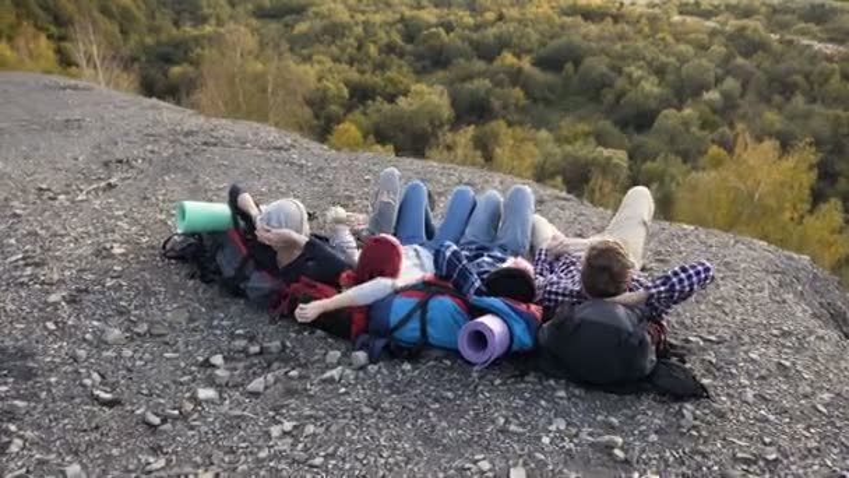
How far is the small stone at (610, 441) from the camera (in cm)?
380.1
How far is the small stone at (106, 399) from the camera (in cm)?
404.7
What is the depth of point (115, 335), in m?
4.59
